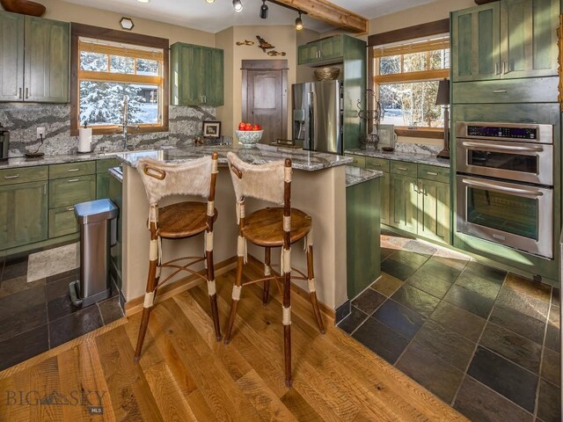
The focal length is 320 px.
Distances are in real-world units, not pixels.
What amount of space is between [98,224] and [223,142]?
10.2 feet

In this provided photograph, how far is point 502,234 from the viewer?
3.01 meters

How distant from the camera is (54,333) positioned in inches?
84.6

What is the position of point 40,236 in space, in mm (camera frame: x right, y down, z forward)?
(-2615, 273, 3529)

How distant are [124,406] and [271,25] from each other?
5.03 meters

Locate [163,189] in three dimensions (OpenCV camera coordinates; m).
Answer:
(-0.68, -0.12, 1.87)

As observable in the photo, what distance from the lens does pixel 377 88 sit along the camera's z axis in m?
4.71

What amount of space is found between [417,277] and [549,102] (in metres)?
1.78

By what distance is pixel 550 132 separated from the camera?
8.61ft

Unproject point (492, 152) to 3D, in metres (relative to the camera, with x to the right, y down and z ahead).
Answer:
(1.94, -0.54, 2.99)

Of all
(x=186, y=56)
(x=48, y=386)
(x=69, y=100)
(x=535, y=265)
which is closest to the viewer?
(x=48, y=386)

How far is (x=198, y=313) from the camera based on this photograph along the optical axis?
92.8 inches

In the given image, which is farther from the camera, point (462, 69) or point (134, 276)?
point (462, 69)

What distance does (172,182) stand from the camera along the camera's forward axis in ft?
6.18

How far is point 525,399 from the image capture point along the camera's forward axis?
1.65 m

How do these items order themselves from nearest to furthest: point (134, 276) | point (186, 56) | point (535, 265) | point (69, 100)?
point (134, 276) < point (535, 265) < point (69, 100) < point (186, 56)

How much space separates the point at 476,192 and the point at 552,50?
1274mm

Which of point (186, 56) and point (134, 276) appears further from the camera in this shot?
point (186, 56)

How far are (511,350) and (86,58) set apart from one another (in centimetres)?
530

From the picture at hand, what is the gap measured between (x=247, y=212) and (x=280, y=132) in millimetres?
2549

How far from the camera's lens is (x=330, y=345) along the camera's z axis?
6.69 ft

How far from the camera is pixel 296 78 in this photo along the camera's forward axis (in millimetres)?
5035

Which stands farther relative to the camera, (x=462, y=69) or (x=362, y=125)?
(x=362, y=125)
